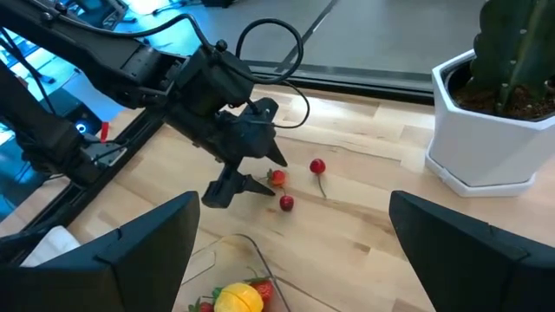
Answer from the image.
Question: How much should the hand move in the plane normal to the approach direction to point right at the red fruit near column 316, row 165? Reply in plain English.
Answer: It's 2.1 inches to the right and 4.6 inches down.

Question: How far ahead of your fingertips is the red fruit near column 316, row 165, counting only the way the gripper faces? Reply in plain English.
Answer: That'd be 12.4 inches.

